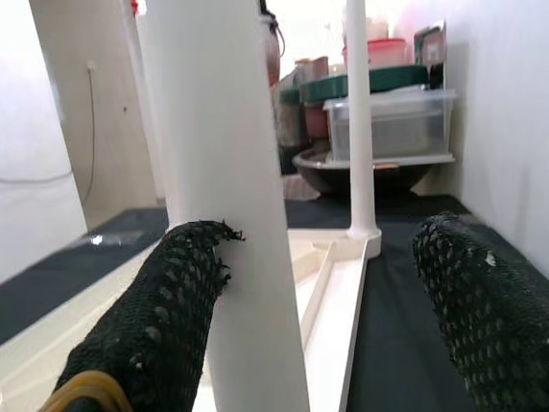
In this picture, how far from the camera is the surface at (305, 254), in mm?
549 mm
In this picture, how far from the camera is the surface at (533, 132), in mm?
515 mm
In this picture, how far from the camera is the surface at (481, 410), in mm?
67 mm
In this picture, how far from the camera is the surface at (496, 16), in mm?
600 mm
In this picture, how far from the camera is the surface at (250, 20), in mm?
99 mm
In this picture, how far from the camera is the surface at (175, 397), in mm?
63 mm
